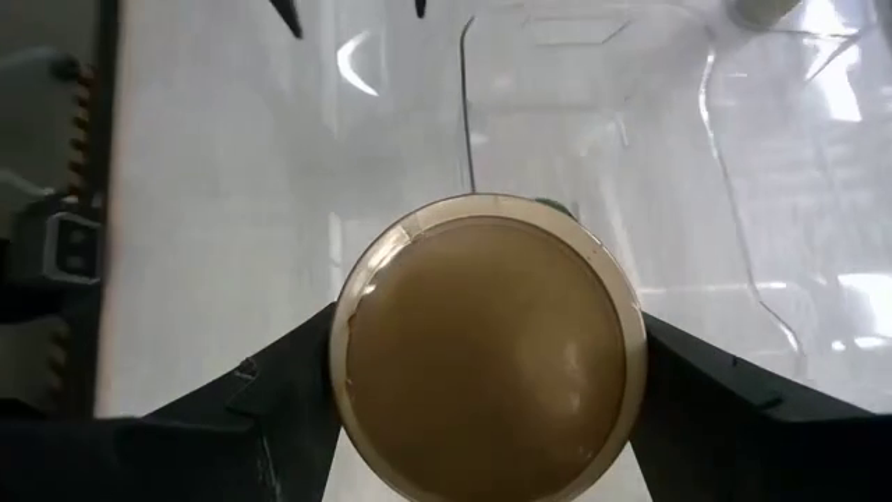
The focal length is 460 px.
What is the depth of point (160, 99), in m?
0.368
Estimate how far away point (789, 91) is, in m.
0.415
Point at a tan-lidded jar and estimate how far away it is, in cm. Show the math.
Location: (488, 354)
Edges: (331, 348), (644, 348)
Span in pixels = 644 - 331 = 313 px
True span ~ 5.8 cm
Distance from the camera = focal length * true span / span in pixels = 460 * 5.8 / 313 = 8.5 cm
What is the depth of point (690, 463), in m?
0.073
